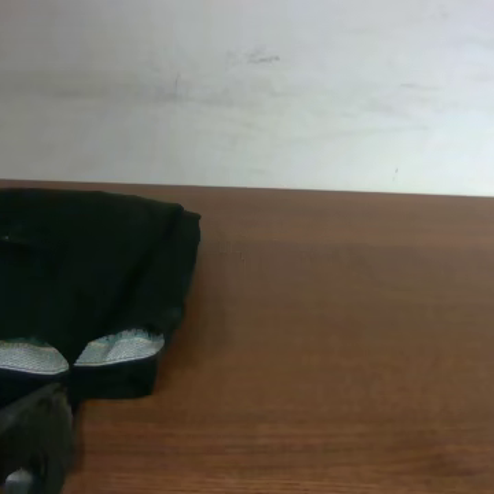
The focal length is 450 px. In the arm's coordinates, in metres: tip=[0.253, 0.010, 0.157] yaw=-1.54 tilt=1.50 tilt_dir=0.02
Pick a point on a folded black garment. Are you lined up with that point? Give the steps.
Folded black garment: at (17, 261)
Spot straight below the gripper: below the picture
Offset right in the picture ~ -0.195 m
Offset up in the picture ~ 0.208 m
Picture right, in the arm's axes = (cos(yaw), sin(yaw)) = (cos(-1.54), sin(-1.54)) = (0.031, -1.000)
Picture up, in the arm's axes = (-sin(yaw), cos(yaw)) = (1.000, 0.031)
Move = offset right * picture right + offset up * picture up = -0.195 * (0.031, -1.000) + 0.208 * (1.000, 0.031) = (0.202, 0.201) m
Goal = tip + move = (0.253, 0.010) + (0.202, 0.201) = (0.455, 0.211) m
Distance to move = sqrt(0.202**2 + 0.201**2) = 0.285 m
Lined up (within 0.02 m)? 0.285 >= 0.02, so no
